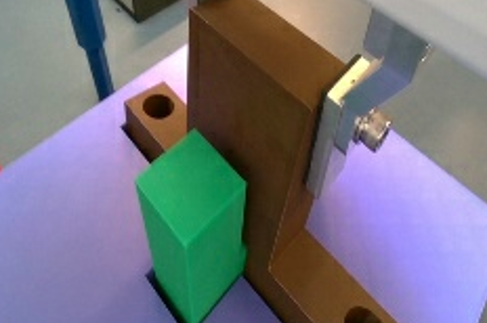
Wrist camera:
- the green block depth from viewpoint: 0.120 m
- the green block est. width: 0.038 m
